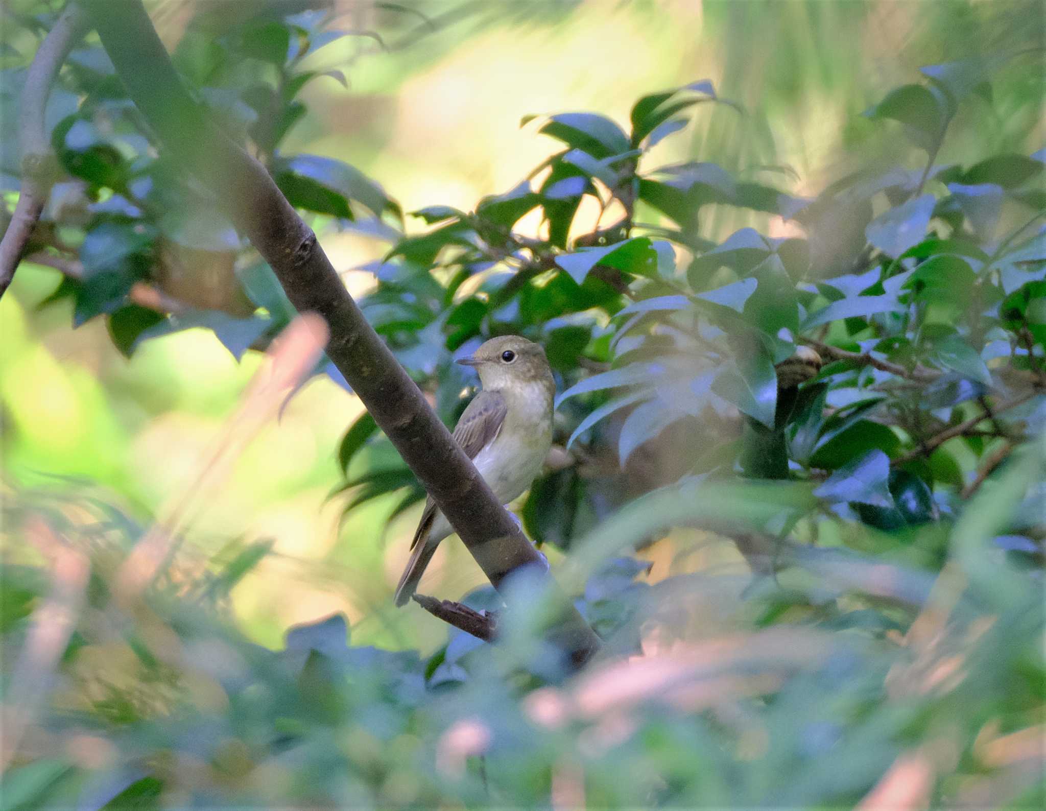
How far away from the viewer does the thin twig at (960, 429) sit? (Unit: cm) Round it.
It's about 64 cm away.
